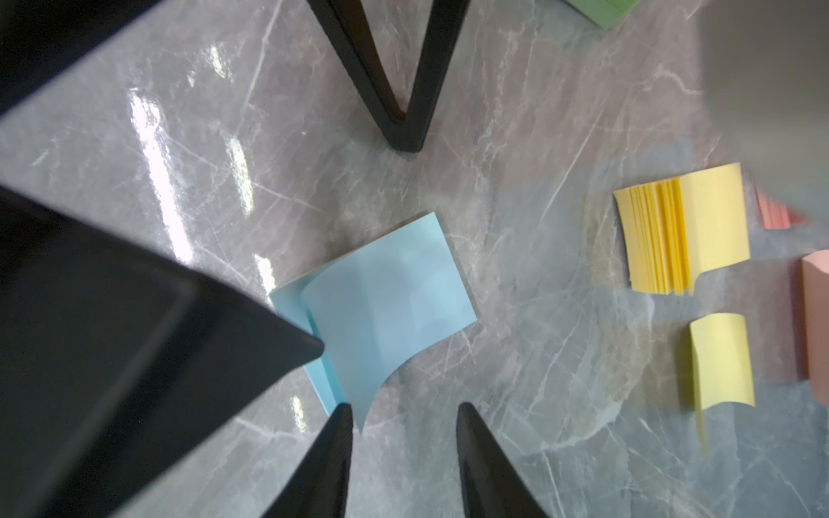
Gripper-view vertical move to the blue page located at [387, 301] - Up.
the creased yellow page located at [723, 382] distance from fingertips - 20.5 centimeters.
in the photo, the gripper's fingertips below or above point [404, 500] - Above.
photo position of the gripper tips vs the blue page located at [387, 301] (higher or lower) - Lower.
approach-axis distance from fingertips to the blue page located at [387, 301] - 4.4 centimeters.
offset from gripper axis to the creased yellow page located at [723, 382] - 18.8 centimeters right, then 5.4 centimeters down.
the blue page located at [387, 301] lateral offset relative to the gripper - 0.9 centimeters left.
